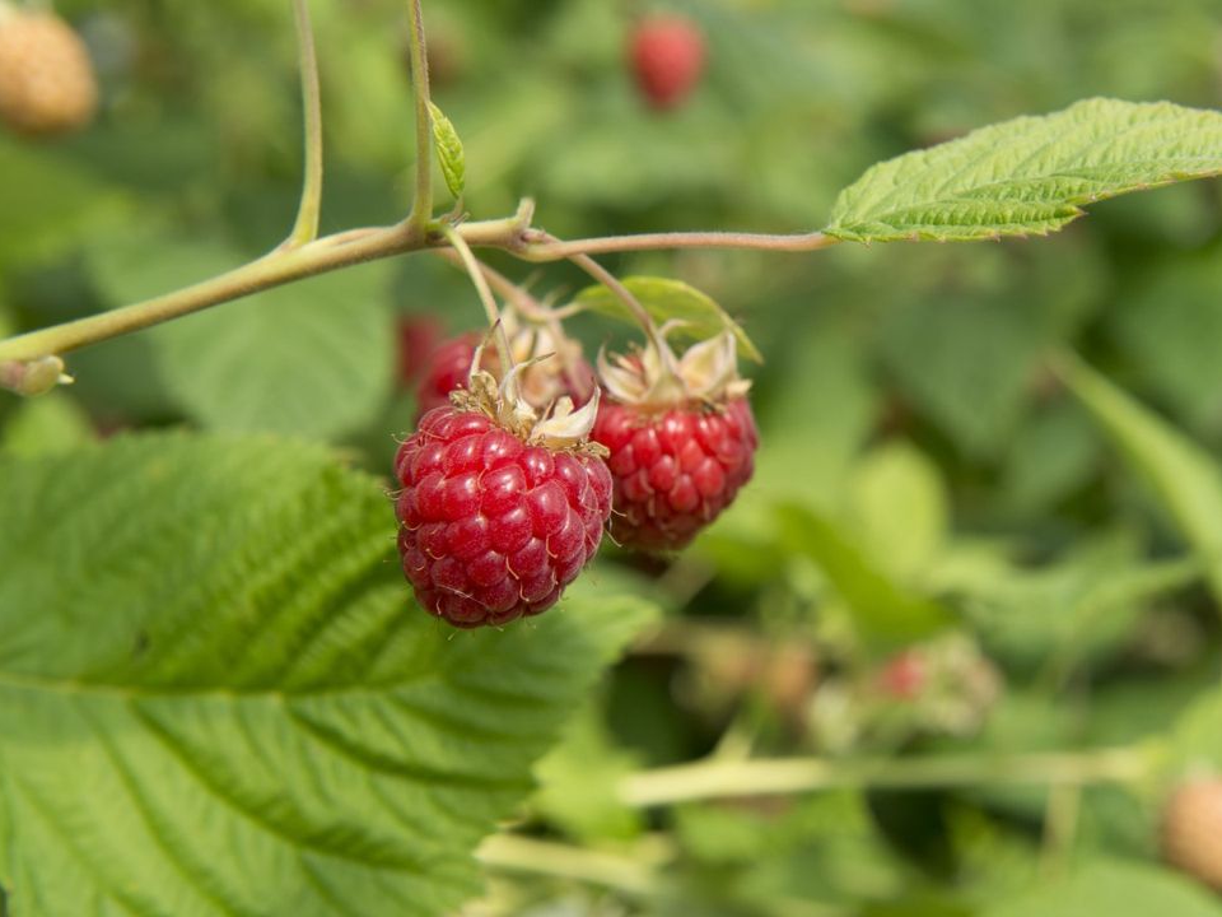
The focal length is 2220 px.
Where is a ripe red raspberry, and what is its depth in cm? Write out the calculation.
Location: (499, 504)
Edge pixels: (463, 625), (516, 375)
Span in the image = sqrt((516 - 463)^2 + (625 - 375)^2) = 256 px
True span ≈ 2.1 cm
Distance from the camera = focal length * true span / span in the image = 2220 * 2.1 / 256 = 18.2 cm
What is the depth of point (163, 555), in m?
0.211
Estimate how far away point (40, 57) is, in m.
0.325
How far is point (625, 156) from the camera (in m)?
0.426
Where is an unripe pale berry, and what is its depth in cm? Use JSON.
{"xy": [1216, 833], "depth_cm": 31.2}
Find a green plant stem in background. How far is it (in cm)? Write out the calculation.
Location: (878, 772)
Edge pixels: (620, 787), (1147, 762)
Span in the image = sqrt((1147 - 620)^2 + (787 - 762)^2) = 528 px
True span ≈ 8.0 cm
Distance from the camera = focal length * true span / span in the image = 2220 * 8.0 / 528 = 33.6 cm
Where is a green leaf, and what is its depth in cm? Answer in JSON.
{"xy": [1069, 172], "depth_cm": 18.0}
